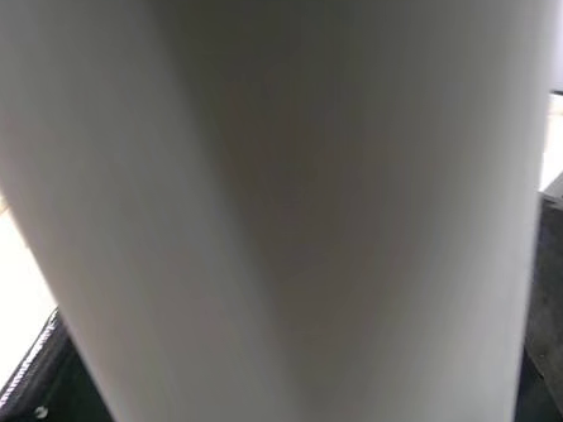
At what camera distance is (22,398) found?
6.0 cm

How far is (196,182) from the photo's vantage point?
4.5 centimetres

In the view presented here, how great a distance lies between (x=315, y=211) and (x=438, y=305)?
0.018 meters

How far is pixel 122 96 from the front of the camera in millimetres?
43

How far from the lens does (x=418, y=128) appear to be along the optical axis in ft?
0.150

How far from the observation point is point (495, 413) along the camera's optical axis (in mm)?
63

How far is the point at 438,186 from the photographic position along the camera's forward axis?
0.160 feet

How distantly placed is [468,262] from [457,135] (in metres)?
0.014

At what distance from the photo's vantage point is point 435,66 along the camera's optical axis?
4.4cm

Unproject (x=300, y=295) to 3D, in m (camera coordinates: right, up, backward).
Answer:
(0.002, -0.008, -0.050)

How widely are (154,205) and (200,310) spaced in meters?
0.012

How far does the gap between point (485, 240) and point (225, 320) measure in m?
0.028

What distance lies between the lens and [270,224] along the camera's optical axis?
0.154ft

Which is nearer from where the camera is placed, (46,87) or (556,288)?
(46,87)

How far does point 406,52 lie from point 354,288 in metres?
0.022

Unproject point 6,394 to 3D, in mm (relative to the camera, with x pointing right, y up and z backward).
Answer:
(-33, -22, -61)

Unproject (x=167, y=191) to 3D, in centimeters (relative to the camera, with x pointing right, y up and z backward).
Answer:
(-1.0, 0.2, -4.6)

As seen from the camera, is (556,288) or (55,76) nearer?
(55,76)

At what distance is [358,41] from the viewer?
0.137ft

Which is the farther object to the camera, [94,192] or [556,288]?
[556,288]
